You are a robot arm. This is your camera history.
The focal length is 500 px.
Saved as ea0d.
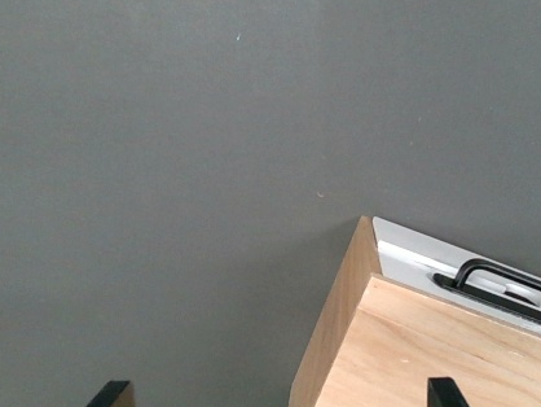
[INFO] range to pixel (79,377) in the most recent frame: 71.1 cm.
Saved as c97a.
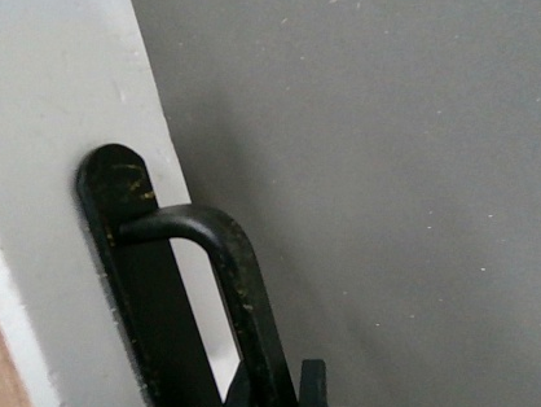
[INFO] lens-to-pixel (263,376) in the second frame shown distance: 13.1 cm.
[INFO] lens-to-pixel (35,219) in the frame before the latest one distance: 66.7 cm.
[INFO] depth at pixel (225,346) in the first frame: 67.0 cm.
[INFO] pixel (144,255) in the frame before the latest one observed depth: 65.8 cm.
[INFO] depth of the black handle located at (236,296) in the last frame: 12.9 cm.
